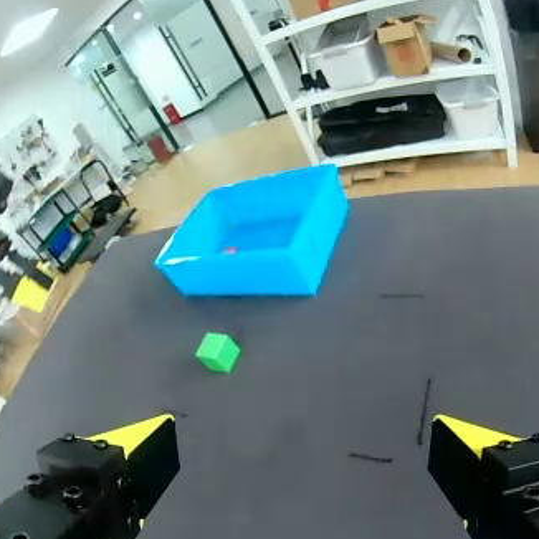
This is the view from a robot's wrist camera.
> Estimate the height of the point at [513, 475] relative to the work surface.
18.2 centimeters
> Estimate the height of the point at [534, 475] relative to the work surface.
17.8 centimeters
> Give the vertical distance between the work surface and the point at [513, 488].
17.8 centimeters
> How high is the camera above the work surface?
26.6 centimeters
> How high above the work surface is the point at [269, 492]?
0.0 centimeters
